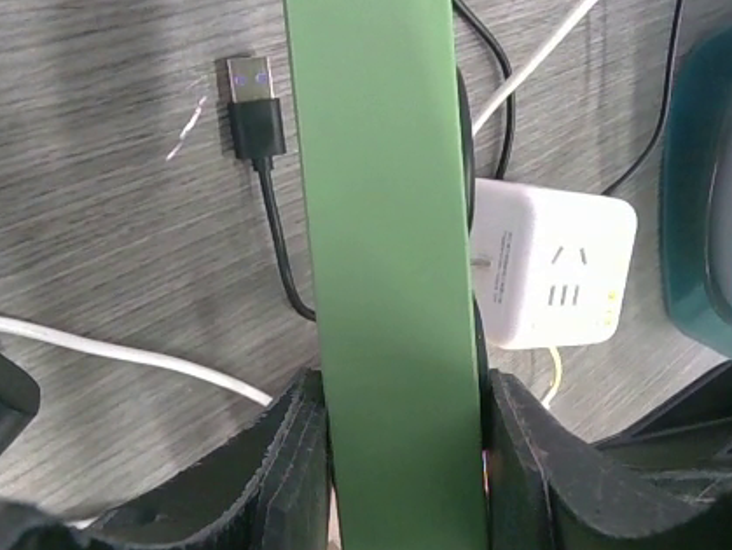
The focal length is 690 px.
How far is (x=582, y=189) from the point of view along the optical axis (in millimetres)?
332

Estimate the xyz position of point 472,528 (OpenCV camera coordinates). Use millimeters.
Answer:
(20, 47, 124)

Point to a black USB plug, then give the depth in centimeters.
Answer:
[254,107], 20.4 centimeters

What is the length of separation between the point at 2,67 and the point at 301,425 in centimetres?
12.2

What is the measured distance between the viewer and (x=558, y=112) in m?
0.306

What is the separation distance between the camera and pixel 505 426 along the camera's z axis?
0.341ft

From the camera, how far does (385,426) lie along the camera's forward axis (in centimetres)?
12.2

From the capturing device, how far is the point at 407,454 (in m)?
0.123

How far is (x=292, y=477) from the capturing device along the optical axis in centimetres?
9.2

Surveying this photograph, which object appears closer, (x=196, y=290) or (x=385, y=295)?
(x=385, y=295)

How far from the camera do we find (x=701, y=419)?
6.83 inches

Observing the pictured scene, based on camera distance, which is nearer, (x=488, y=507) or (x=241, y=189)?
(x=488, y=507)

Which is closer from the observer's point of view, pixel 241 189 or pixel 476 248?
pixel 241 189

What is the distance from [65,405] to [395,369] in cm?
12.1

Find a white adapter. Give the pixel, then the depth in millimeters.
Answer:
(558, 264), 234 millimeters

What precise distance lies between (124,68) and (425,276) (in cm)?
11.4

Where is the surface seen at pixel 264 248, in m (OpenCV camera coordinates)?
(-0.033, -0.008, 0.228)

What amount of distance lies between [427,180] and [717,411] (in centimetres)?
11.5

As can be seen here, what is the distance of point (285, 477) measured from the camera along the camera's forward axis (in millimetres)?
89
